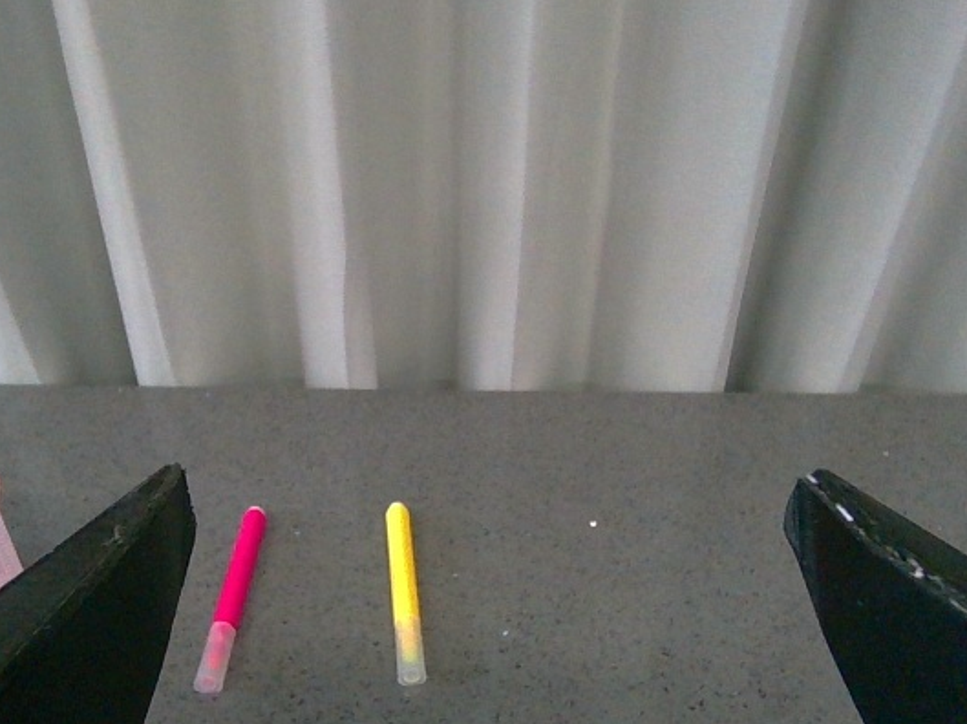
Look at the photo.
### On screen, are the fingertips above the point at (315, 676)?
Yes.

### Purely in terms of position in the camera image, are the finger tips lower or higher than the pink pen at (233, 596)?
In the camera image, the finger tips appear higher than the pink pen at (233, 596).

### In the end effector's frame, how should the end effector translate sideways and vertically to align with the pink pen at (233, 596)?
The alignment correction needed for the pink pen at (233, 596) in the end effector's frame is 120 mm left and 288 mm down.

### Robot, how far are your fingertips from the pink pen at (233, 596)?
The pink pen at (233, 596) lies roughly 382 mm from the fingertips.

